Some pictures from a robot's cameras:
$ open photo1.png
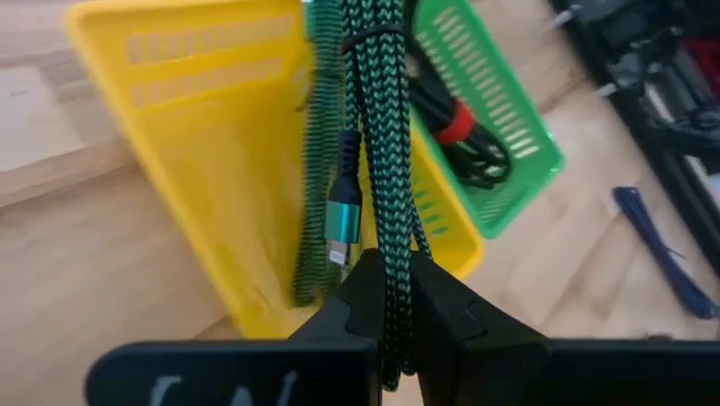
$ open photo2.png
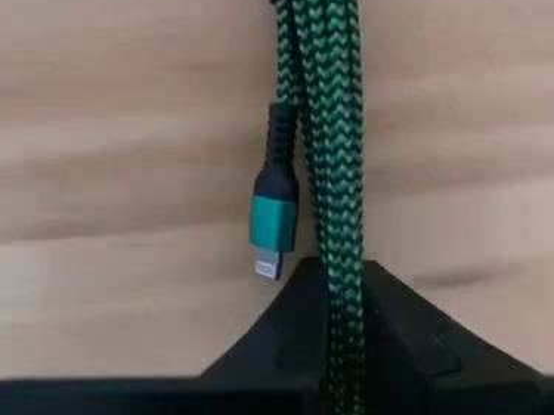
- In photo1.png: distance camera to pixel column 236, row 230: 7 inches
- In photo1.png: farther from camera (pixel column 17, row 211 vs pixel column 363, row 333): pixel column 17, row 211
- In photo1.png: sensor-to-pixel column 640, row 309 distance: 14 inches
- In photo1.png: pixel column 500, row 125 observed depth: 10 inches
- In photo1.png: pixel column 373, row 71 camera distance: 3 inches
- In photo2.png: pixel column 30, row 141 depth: 4 inches
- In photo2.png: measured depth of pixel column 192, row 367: 4 inches
